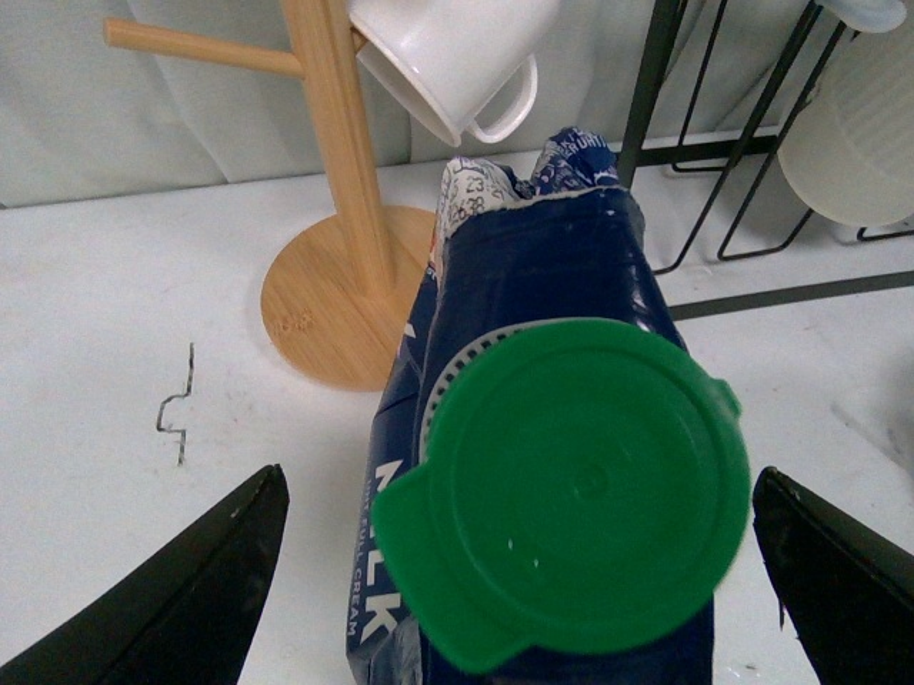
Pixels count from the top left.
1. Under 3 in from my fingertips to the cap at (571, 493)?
yes
